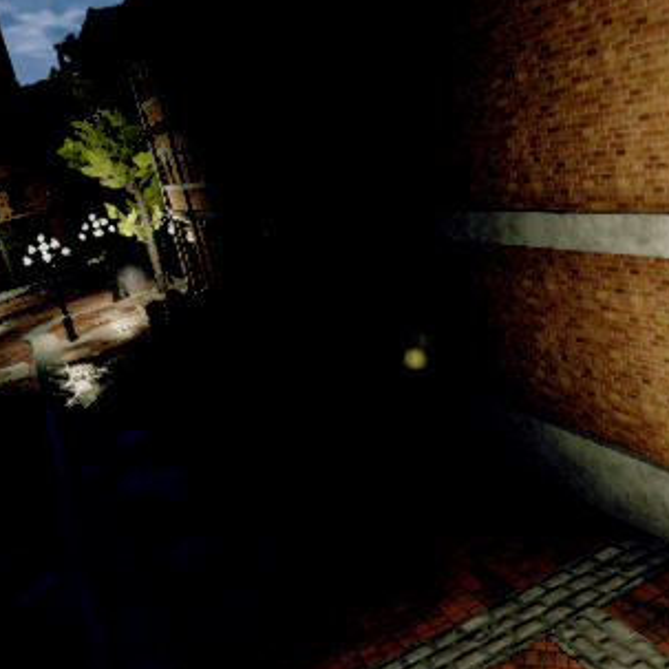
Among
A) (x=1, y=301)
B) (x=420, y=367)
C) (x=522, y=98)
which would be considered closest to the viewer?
(x=522, y=98)

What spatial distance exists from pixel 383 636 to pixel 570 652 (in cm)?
176

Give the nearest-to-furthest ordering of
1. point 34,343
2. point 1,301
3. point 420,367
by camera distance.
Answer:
1. point 420,367
2. point 34,343
3. point 1,301

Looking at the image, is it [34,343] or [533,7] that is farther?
[34,343]

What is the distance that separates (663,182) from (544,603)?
4152 mm

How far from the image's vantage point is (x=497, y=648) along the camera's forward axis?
22.0 feet

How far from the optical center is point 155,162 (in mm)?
24219

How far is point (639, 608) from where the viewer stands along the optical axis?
271 inches

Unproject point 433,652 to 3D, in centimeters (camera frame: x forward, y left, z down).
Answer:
(679, -91, 301)

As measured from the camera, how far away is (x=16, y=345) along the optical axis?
25703 mm

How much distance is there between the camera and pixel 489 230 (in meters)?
8.70

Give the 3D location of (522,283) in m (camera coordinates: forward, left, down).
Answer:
(8.63, -2.22, -0.61)

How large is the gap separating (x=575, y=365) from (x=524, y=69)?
10.8 feet

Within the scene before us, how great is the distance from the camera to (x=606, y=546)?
779 cm

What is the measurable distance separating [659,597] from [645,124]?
4.40 metres

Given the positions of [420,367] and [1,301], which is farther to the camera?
[1,301]

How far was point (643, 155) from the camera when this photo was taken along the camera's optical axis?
6.51 meters

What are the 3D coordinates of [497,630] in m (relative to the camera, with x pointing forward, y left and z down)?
(6.91, -1.54, 2.83)

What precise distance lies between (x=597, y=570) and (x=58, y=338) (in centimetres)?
2134

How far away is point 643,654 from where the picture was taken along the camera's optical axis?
249 inches

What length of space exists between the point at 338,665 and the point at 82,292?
1222 inches

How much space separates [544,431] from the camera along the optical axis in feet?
29.5
